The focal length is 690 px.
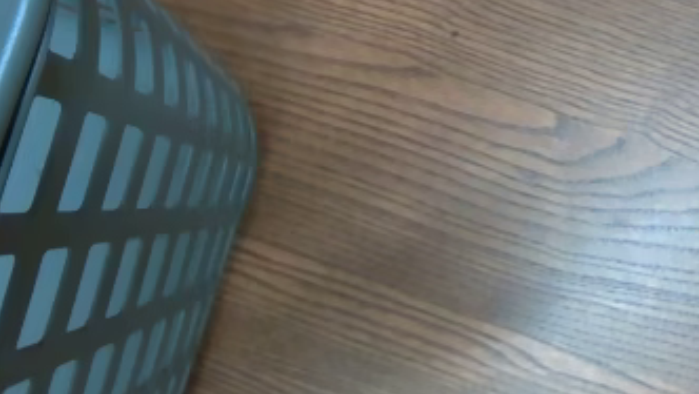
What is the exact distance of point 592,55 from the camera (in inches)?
14.55

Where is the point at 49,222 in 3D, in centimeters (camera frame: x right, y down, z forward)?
(-7.5, 0.7, 18.9)

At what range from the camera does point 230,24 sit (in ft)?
1.356

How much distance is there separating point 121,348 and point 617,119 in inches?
10.68

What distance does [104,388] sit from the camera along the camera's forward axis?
25.6cm

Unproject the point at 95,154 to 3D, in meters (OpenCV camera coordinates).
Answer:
(-0.068, -0.011, 0.201)

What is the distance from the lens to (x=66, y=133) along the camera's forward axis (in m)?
0.184

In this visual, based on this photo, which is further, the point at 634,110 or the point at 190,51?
the point at 634,110

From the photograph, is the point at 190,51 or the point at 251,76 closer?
the point at 190,51

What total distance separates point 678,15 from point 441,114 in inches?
5.71

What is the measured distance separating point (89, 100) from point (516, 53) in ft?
0.836

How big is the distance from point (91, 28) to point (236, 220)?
0.640 feet

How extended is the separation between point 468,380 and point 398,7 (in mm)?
215

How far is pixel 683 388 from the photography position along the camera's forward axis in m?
0.351

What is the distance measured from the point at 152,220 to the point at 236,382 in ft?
0.582

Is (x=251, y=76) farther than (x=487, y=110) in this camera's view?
Yes

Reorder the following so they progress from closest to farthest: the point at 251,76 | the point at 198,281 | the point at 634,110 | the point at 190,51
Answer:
1. the point at 190,51
2. the point at 198,281
3. the point at 634,110
4. the point at 251,76

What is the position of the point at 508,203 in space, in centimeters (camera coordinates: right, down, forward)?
(9.0, 0.3, 37.5)

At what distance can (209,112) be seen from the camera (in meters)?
0.283

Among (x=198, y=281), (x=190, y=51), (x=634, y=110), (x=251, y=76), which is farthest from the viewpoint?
(x=251, y=76)

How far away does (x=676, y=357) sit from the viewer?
35.2 cm

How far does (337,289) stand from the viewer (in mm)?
393

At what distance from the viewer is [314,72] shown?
0.402 m
